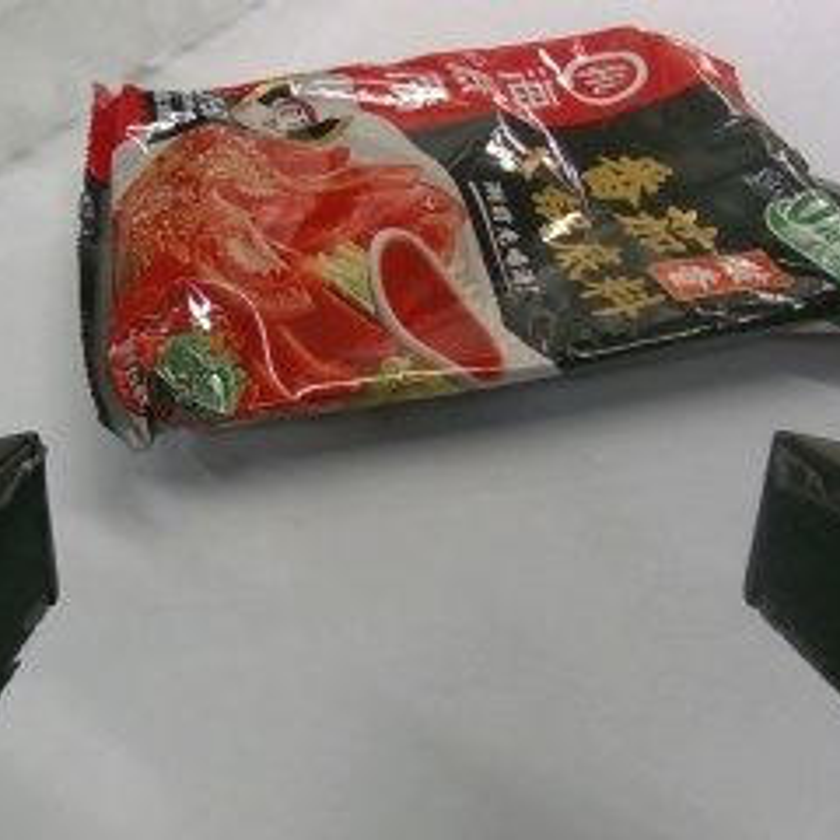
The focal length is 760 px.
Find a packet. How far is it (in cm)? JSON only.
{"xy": [470, 225], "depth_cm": 20.6}
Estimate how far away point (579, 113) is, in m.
0.24
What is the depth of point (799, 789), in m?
0.14
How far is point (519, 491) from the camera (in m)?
0.18
